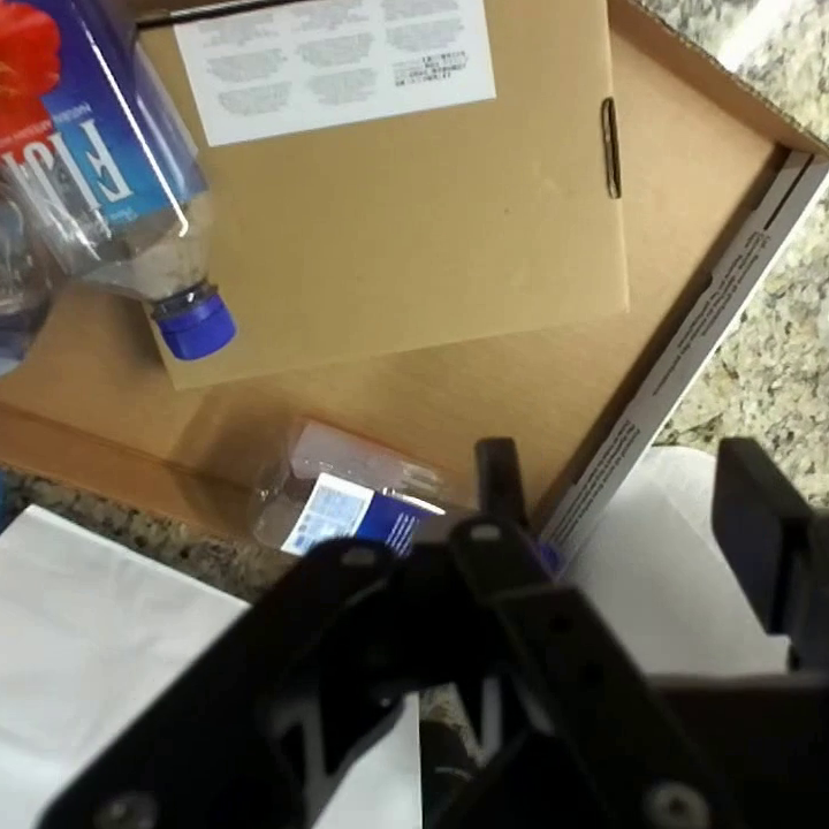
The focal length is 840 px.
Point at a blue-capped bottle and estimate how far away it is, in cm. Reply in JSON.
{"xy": [45, 70], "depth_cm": 29.4}
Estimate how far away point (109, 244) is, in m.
0.327
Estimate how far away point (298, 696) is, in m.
0.093
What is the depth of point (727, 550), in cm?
16.6
